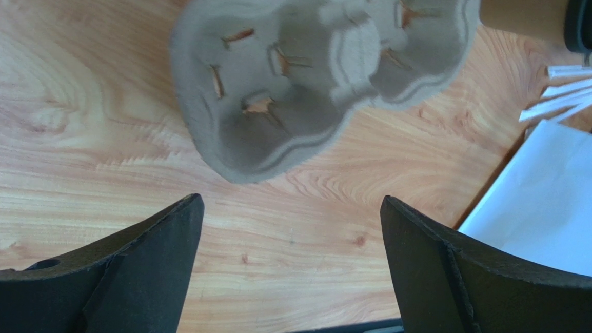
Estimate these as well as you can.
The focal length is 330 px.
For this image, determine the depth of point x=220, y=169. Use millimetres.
178
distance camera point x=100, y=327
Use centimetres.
7.2
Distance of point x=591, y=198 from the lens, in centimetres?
37.5
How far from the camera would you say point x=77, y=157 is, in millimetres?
180
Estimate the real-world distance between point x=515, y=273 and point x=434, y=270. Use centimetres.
2.7
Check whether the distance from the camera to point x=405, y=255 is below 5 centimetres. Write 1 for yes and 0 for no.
0
